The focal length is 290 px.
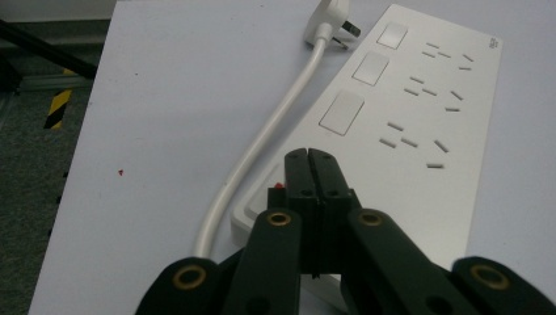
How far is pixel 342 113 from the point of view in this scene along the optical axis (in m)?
0.145

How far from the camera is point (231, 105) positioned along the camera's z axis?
0.179 m

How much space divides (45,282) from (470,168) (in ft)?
0.623

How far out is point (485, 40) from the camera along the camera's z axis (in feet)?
0.656

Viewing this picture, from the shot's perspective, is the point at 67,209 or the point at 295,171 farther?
the point at 67,209

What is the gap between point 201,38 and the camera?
21.8 cm

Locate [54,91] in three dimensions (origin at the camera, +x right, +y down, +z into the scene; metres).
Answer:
(-0.830, -0.246, 1.046)

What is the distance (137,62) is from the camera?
19.7cm

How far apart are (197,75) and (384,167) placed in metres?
0.136

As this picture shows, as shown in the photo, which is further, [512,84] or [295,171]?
[512,84]

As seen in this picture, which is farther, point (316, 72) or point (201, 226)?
point (316, 72)

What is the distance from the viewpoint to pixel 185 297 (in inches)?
2.04

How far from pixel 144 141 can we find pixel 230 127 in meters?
0.048

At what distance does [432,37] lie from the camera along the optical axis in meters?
0.196

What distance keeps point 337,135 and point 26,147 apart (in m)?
1.125

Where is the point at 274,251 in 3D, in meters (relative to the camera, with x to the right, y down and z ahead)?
(-0.001, 0.020, 0.060)

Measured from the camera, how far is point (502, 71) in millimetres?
222
